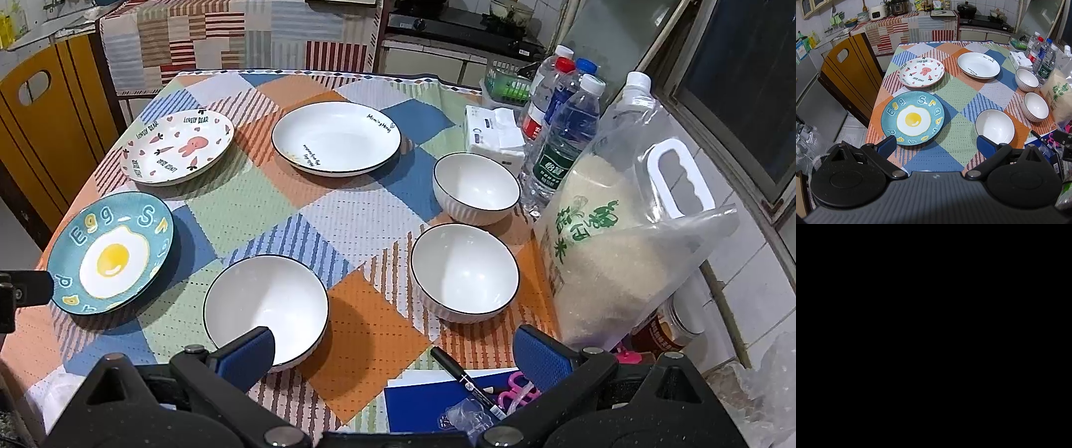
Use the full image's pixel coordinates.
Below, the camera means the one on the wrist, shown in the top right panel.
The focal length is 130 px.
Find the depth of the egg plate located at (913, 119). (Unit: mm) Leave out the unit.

421

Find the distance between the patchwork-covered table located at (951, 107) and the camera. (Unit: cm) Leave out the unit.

45.2

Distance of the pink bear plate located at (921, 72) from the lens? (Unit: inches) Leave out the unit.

22.1

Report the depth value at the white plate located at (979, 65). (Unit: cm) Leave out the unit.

58.1

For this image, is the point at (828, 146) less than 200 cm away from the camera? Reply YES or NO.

YES.

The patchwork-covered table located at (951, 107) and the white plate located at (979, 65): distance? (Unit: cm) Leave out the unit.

28.5

